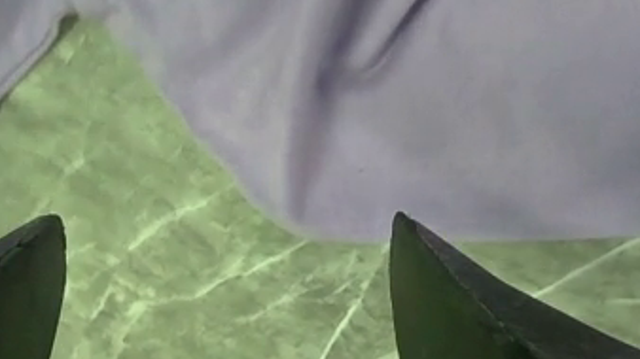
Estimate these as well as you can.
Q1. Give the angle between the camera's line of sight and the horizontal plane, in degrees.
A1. 67

